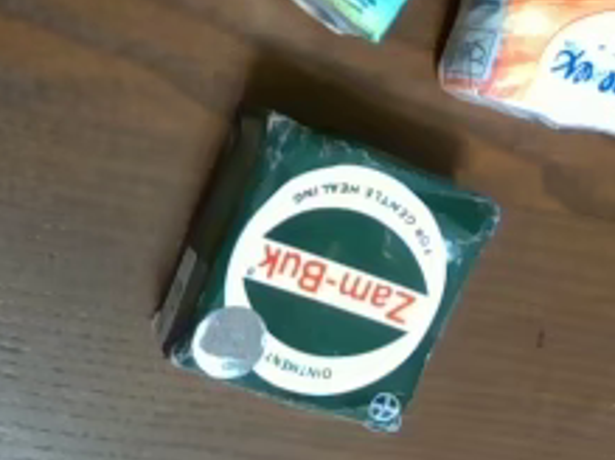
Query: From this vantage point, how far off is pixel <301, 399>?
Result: Its depth is about 21.8 centimetres.
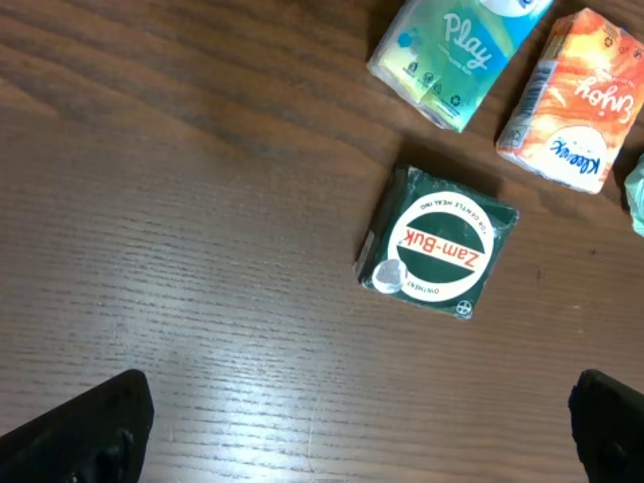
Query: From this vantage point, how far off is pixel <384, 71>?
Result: Its depth is about 18.3 centimetres.
